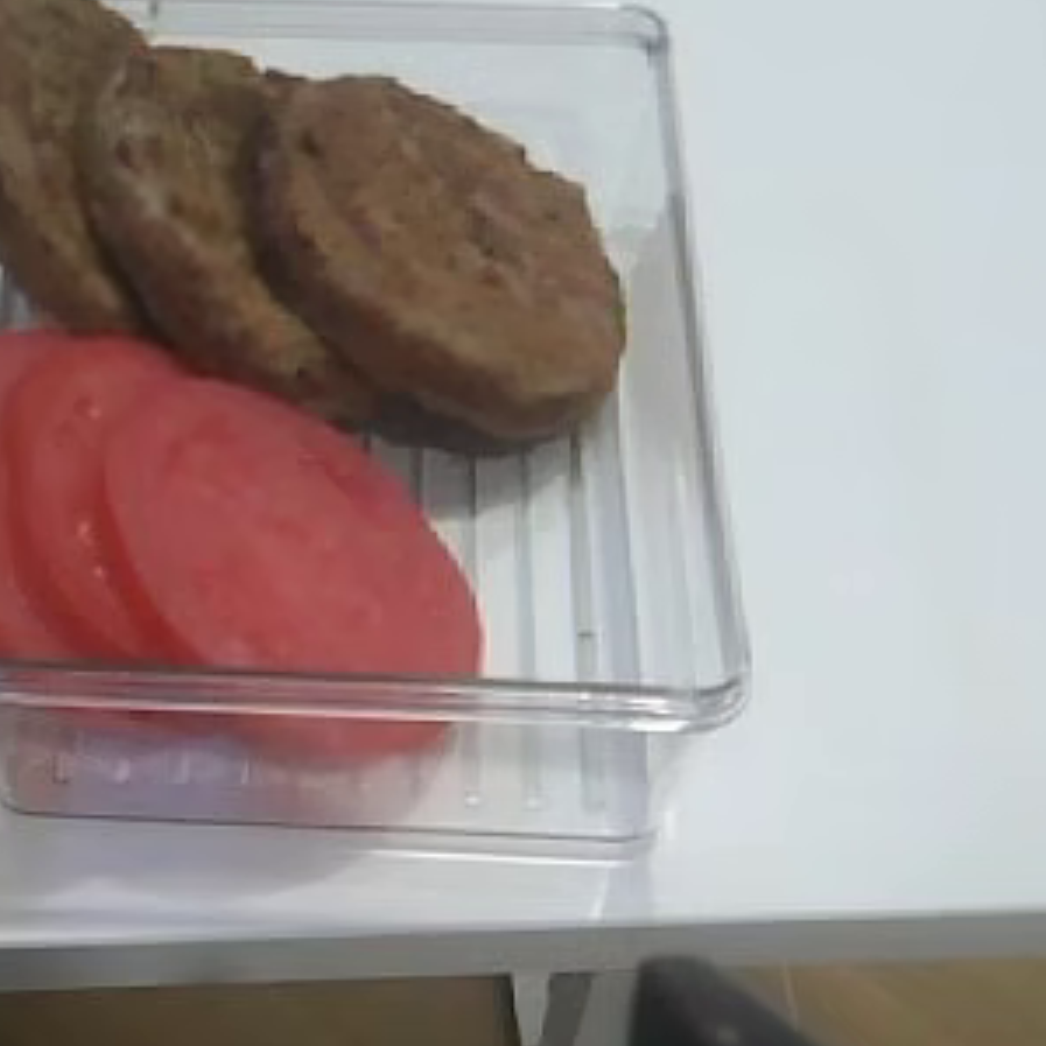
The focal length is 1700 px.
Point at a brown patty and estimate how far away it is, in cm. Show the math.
Location: (435, 257)
Edge pixels: (259, 158), (616, 359)
Size in the image = √((616 - 259)² + (359 - 158)²) = 410 px
Physical size ≈ 8.3 cm
Distance from the camera = focal length × physical size / size in the image = 1700 × 8.3 / 410 = 34.4 cm
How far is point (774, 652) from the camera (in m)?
0.345
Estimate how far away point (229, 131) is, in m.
0.359
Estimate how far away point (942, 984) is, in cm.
107.3
